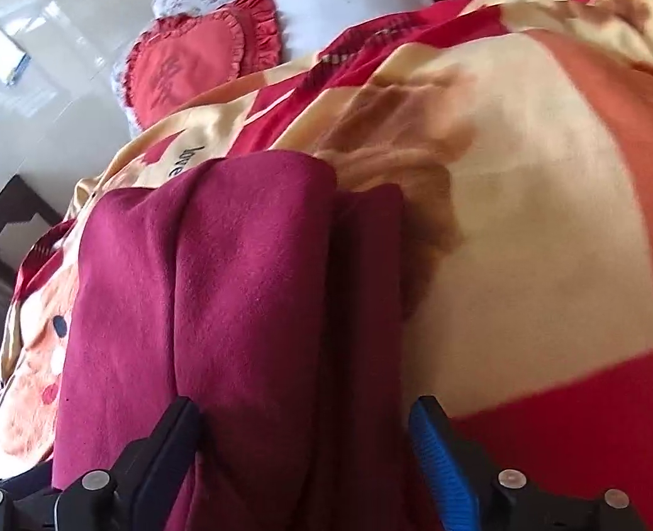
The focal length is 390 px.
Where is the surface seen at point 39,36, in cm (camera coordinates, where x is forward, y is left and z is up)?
(91.4, 99.5, 85.8)

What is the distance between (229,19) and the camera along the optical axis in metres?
0.589

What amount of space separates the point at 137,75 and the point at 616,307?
37.62 inches

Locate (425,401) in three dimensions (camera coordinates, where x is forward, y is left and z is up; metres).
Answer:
(0.105, -0.029, -0.039)

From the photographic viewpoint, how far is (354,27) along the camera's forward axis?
1.247 ft

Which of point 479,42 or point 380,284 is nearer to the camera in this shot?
point 380,284

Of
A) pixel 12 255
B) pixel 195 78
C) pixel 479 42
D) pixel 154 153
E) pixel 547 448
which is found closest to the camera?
pixel 547 448

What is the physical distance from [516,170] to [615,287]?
0.219 feet

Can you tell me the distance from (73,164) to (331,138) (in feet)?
5.305

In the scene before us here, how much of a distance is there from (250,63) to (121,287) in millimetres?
569

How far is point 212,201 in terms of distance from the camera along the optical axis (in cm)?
15.2

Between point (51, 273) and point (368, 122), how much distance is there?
0.487 m

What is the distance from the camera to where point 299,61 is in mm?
480

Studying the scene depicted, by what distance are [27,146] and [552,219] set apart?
1.845 m

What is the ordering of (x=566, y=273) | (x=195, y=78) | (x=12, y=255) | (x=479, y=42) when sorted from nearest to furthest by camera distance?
(x=566, y=273) → (x=479, y=42) → (x=195, y=78) → (x=12, y=255)

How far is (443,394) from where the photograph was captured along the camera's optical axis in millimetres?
130

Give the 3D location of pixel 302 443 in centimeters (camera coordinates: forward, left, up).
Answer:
(10.2, 0.7, -5.1)

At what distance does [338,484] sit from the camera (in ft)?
0.349

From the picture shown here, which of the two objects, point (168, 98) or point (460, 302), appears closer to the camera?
point (460, 302)

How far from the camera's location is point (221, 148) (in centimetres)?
36.0

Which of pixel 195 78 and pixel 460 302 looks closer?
pixel 460 302

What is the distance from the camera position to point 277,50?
0.588 metres

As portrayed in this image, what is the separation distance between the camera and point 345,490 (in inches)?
4.13
